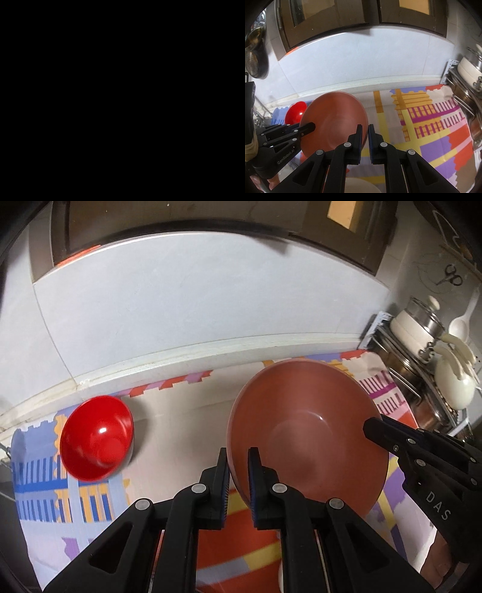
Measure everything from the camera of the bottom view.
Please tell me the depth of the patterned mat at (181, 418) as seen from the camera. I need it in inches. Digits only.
10.4
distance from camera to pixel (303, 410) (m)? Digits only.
0.157
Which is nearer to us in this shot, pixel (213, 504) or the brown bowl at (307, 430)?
pixel (213, 504)
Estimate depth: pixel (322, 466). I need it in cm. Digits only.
14.4
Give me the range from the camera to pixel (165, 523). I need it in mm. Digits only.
63
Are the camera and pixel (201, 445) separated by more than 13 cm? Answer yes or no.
Yes.
